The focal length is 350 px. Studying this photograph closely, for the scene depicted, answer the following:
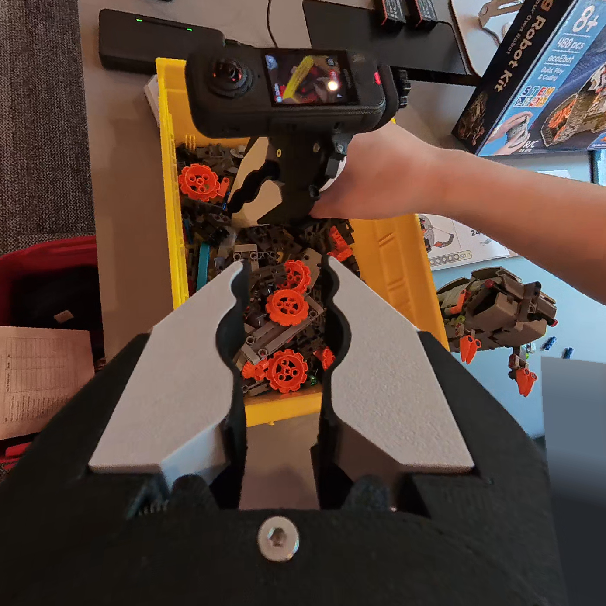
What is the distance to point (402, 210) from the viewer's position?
0.278 m

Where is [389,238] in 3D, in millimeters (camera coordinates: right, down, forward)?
(83, -64, 345)

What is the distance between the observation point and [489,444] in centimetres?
6.9

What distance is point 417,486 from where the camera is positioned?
6.2cm

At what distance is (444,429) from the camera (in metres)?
0.071

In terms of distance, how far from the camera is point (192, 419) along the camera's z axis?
2.81 inches

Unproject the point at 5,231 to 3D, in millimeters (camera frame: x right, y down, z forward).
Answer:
(-798, -192, 903)

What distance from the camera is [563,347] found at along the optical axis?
48.5 cm

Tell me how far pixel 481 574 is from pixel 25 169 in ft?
4.188

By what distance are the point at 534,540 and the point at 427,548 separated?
0.72 inches

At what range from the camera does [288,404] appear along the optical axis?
0.298m

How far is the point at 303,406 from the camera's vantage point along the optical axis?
302 mm

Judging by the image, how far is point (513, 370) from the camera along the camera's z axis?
1.094 ft

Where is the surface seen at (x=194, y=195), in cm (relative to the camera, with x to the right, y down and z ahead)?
(-10.8, -10.7, 34.0)
